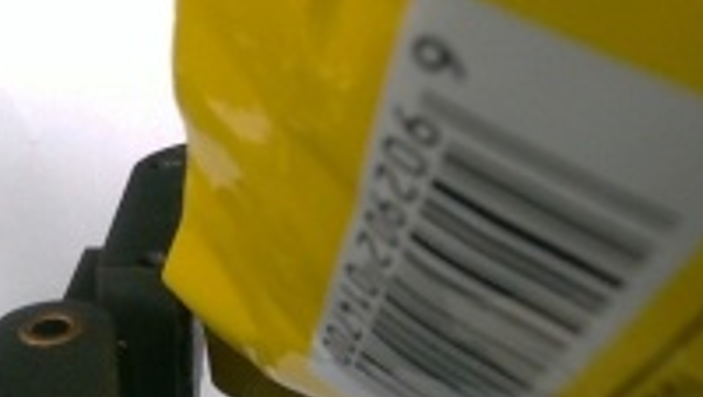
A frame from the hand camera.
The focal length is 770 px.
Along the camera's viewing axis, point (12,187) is 268 millimetres out.
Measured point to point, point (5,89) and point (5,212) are 63 millimetres apart.
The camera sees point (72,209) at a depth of 259 millimetres.
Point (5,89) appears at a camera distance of 296 millimetres.
